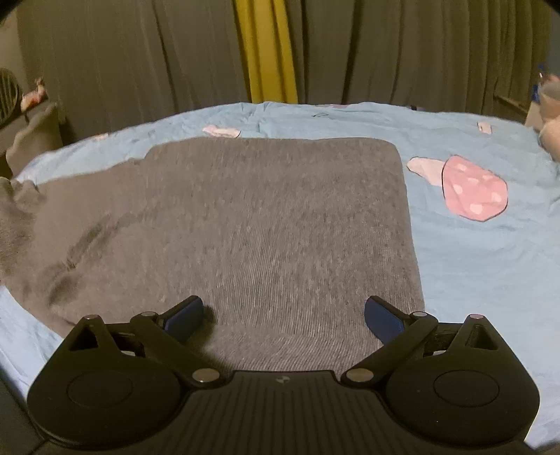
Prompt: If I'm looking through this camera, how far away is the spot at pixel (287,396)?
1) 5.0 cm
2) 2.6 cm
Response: 1) 5.0 cm

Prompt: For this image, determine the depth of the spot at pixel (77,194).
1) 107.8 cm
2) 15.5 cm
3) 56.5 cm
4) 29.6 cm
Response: 4) 29.6 cm

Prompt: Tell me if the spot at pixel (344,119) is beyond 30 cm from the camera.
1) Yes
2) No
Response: 1) Yes

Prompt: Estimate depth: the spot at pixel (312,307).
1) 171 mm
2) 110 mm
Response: 1) 171 mm

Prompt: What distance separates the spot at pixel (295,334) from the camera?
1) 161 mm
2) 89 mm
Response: 1) 161 mm

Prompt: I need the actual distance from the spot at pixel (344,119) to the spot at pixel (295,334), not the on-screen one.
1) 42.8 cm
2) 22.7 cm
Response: 1) 42.8 cm

